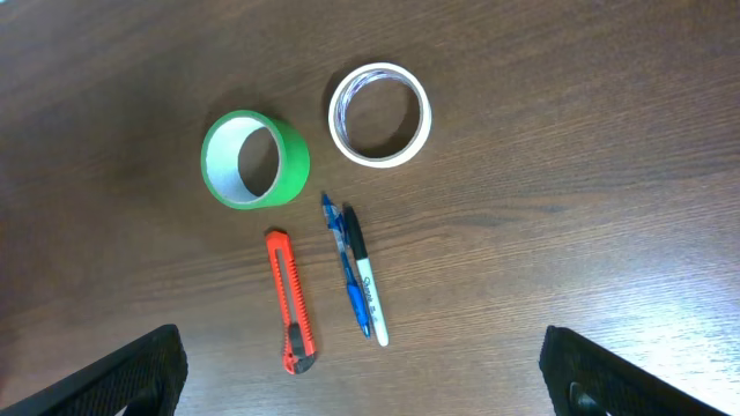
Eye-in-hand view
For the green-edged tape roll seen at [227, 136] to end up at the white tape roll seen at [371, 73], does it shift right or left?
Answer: right
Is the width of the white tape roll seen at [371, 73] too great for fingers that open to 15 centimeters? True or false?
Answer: false
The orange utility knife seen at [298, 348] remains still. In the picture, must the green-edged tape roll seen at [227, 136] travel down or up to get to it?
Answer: down
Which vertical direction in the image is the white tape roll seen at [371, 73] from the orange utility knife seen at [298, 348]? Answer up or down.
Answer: up
